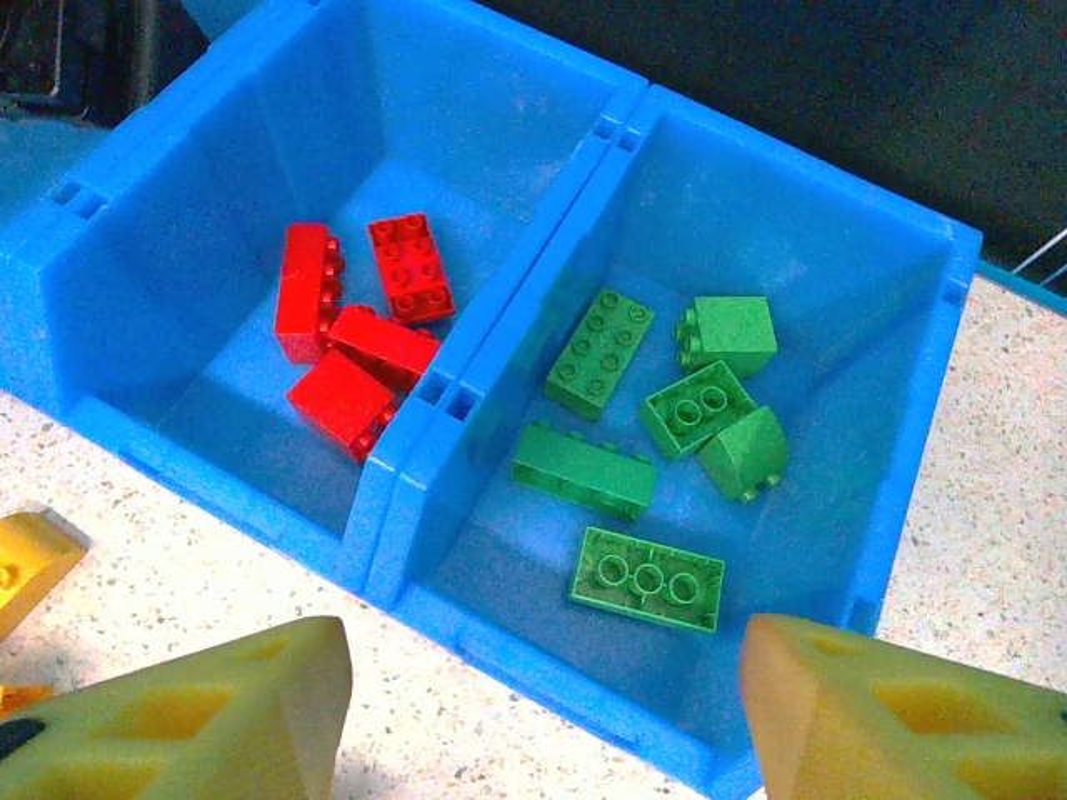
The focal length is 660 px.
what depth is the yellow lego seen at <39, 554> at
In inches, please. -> About 10.8 in.
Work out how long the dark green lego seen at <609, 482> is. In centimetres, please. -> I make the dark green lego seen at <609, 482> about 6.3 cm.
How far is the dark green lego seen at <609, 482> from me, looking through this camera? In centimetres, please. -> Estimated at 28.9 cm.
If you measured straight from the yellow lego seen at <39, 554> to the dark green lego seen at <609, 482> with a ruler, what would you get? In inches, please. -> Around 9.7 in, point to point.
